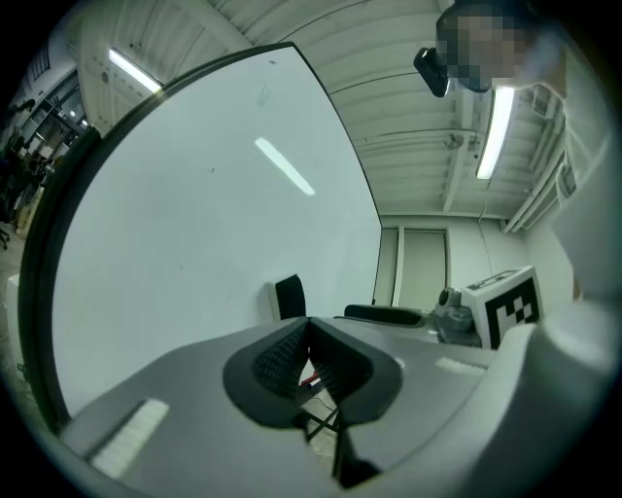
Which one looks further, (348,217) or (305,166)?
(348,217)

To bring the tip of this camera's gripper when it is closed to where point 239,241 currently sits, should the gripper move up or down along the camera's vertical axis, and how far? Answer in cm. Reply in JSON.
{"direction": "up", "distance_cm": 6.1}

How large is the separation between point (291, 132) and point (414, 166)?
200.4cm

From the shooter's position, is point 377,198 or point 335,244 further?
point 377,198

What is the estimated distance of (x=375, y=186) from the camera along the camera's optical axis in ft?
6.577

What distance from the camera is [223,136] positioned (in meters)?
0.145

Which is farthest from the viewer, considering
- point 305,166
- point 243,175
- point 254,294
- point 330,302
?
point 330,302

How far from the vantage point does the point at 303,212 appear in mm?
286

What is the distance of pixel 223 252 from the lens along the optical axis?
0.160m

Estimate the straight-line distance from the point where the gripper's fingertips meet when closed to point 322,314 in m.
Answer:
0.272

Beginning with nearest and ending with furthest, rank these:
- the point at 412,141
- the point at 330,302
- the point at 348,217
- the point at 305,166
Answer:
the point at 305,166 → the point at 330,302 → the point at 348,217 → the point at 412,141

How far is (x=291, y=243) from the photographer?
258 mm

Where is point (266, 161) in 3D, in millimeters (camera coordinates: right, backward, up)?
(-69, -206, 135)

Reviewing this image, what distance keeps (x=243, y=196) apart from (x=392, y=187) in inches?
91.16

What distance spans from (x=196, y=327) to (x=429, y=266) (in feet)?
8.658

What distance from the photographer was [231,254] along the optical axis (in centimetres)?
17.0

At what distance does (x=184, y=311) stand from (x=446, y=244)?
2.860 metres

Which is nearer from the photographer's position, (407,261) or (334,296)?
(334,296)

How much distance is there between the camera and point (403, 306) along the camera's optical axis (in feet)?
6.119

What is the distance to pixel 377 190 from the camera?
2.070 metres

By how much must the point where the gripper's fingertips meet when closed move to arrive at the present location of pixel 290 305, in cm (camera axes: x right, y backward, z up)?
(-4.0, -10.7, -3.7)

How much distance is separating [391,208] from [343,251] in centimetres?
238.9

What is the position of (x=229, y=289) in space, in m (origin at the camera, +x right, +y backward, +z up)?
(-0.102, -0.167, -0.052)

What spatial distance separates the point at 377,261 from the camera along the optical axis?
94.5 cm

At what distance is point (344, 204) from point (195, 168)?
403mm

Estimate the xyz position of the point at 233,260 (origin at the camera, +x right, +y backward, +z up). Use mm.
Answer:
(-97, -172, -16)

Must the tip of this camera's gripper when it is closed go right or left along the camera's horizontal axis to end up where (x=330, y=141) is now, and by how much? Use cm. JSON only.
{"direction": "right", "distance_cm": 5.0}
